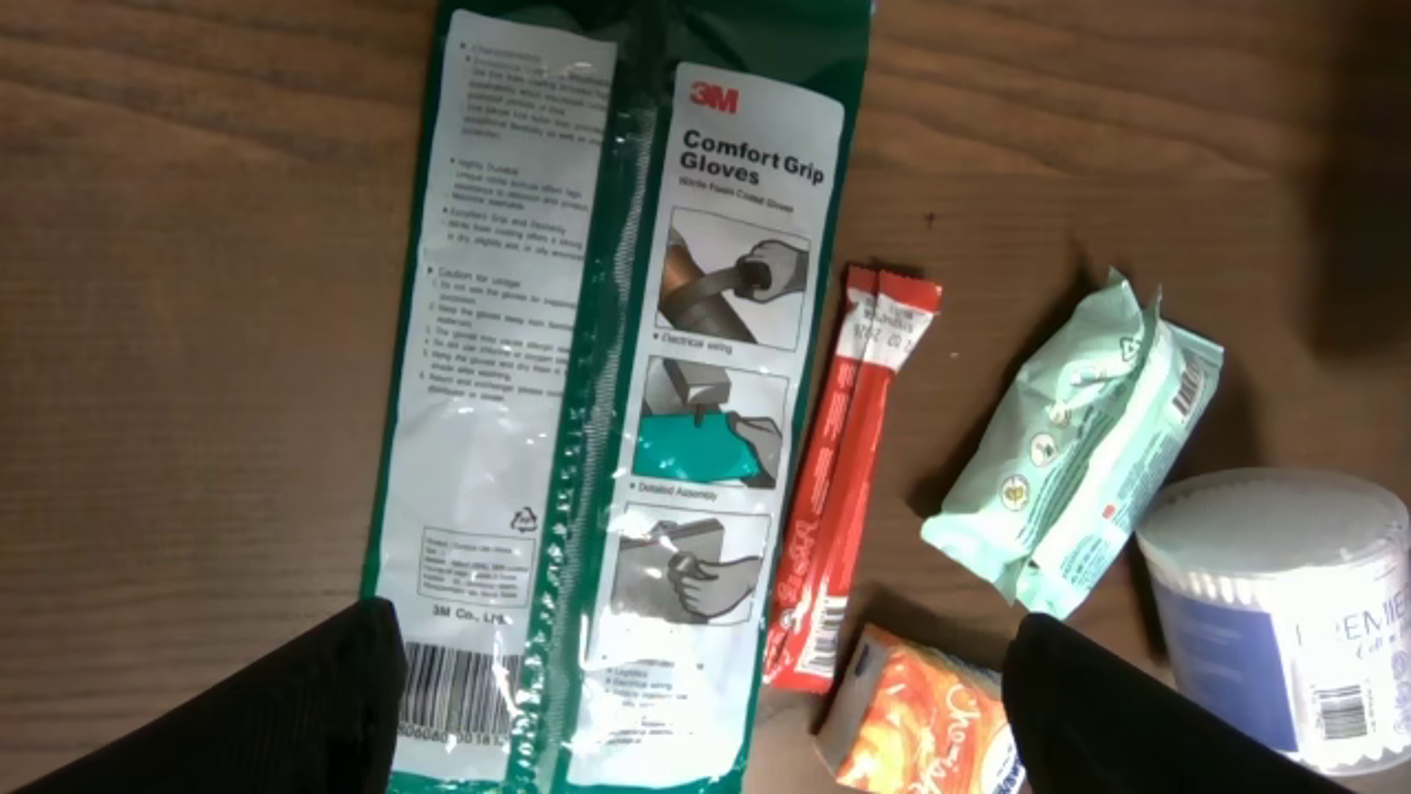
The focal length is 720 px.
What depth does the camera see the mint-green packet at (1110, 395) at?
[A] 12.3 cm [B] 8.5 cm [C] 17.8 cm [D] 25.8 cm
[D]

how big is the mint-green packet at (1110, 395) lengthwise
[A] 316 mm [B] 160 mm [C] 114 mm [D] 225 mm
[C]

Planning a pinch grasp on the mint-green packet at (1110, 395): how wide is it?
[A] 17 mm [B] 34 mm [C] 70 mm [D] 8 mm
[C]

